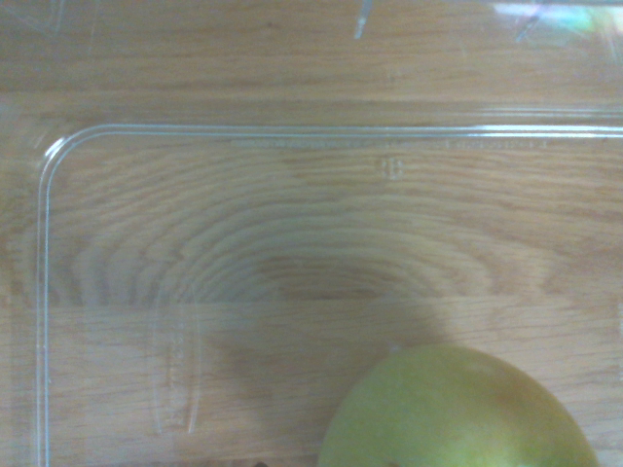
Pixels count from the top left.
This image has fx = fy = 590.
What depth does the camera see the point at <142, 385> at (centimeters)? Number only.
16.3

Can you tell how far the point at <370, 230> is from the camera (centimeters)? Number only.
16.9

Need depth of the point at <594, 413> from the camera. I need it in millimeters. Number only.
171

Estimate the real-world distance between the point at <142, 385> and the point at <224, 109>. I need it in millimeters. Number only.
80

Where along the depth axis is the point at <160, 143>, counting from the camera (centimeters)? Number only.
16.6

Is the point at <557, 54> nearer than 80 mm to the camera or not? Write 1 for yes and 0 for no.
0

